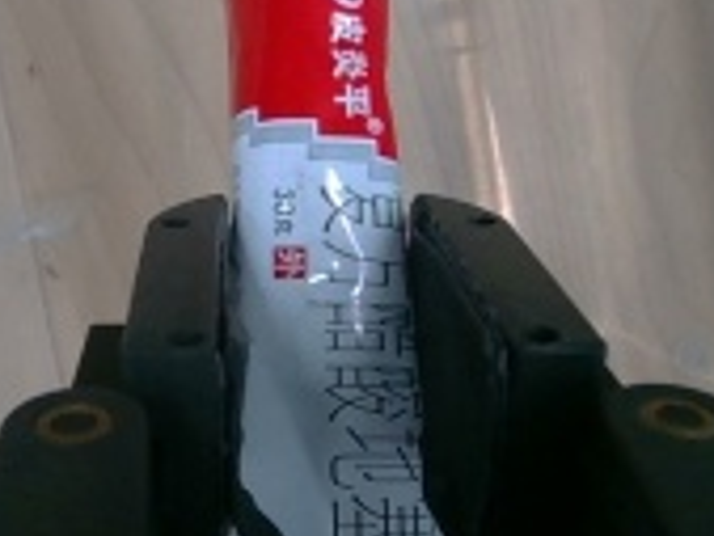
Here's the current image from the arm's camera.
1. Need depth of the tube seen at (310, 225) from the camera. Roughly is fine.
About 4 inches
2. Estimate the distance that separates the surface at (175, 428) and the tube seen at (310, 225). Roughly is fine.
About 1 inch
3. What is the distance between the camera and the surface at (175, 428)? Roughly is fine.
About 3 inches
4. So how far away from us is the surface at (602, 453) in this picture? Roughly is fine.
About 3 inches
5. How far back from the lens is the surface at (644, 483)? Roughly is fine.
About 3 inches
6. Depth to the surface at (310, 352), please. Roughly is fine.
About 4 inches
